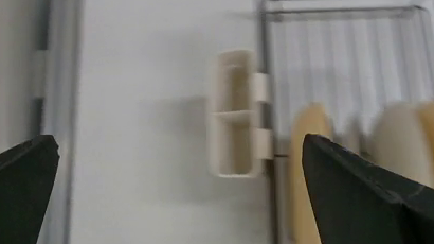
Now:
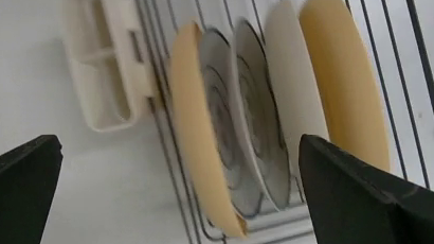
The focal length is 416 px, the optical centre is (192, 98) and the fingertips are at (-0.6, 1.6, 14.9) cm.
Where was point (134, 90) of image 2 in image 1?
[258, 148]
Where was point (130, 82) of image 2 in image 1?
[256, 140]
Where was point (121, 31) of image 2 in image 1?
[258, 99]
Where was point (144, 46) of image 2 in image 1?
[271, 117]
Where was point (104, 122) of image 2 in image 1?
[227, 170]
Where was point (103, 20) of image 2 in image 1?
[243, 88]
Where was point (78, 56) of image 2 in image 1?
[216, 111]
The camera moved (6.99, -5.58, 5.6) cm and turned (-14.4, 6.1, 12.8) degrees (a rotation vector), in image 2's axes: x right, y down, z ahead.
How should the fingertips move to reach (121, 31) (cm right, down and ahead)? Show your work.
In image 1: (258, 99)
Lens distortion: small
With the camera's turn undone = (258, 99) rotated by (14.4, -6.1, -12.8) degrees = (201, -17)
Disparity in x = 201 - 121 = 80 px
Pixels from centre = 201 - 192 = 9 px
Depth = (focal length * move right - pixels from centre * move ahead) / disparity = (416 * 6.99 - 9 * 5.6) / 80 = (2907.84 - 50.4) / 80 = 2857.44 / 80 = 35.7 cm
Right of the camera = (x - centre x) * depth / focal length = (121 - 192) * 35.7 / 416 = -6.1 cm
Down from the camera = (y - centre y) * depth / focal length = (31 - 98) * 35.7 / 416 = -5.7 cm
Offset = (right, down, depth) - fingertips = (-6.1, -5.7, 35.7) - (-0.6, 1.6, 14.9) = (-5.5, -7.3, 20.8) cm
Would the fingertips close on that exact spot? no
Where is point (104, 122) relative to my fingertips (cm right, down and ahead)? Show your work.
In image 1: (227, 170)
Lens distortion: small
With the camera's turn undone = (227, 170) rotated by (14.4, -6.1, -12.8) degrees = (186, 61)
Disparity in x = 186 - 104 = 82 px
Pixels from centre = 186 - 192 = -6 px
Depth = (focal length * move right - pixels from centre * move ahead) / disparity = (416 * 6.99 - (-6) * 5.6) / 82 = (2907.84 - (-33.6)) / 82 = 2941.44 / 82 = 35.9 cm
Right of the camera = (x - centre x) * depth / focal length = (104 - 192) * 35.9 / 416 = -7.6 cm
Down from the camera = (y - centre y) * depth / focal length = (122 - 98) * 35.9 / 416 = 2.1 cm
Offset = (right, down, depth) - fingertips = (-7.6, 2.1, 35.9) - (-0.6, 1.6, 14.9) = (-7.0, 0.5, 21.0) cm
Would the fingertips close on that exact spot? no
